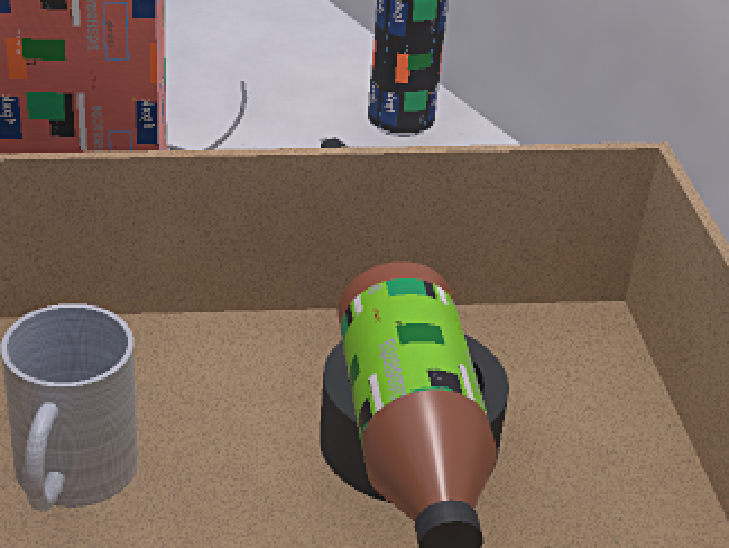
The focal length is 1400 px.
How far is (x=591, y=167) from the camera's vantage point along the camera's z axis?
874 millimetres

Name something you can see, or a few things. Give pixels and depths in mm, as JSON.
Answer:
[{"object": "mug", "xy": [70, 412], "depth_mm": 712}, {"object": "can", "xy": [409, 43], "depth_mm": 1050}, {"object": "bottle", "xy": [418, 405], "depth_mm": 674}]

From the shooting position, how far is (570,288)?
0.928 metres

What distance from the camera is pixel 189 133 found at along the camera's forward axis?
3.558ft

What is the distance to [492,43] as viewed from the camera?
1.466 meters

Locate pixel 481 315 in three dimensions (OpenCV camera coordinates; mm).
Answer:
(75, 27, 917)

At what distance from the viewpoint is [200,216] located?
855mm

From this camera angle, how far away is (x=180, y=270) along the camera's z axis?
0.877m

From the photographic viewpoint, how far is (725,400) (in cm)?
78.2

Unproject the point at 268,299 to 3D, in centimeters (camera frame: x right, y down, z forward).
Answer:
(-6.2, 1.7, 90.0)

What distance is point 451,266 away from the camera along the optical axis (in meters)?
0.904
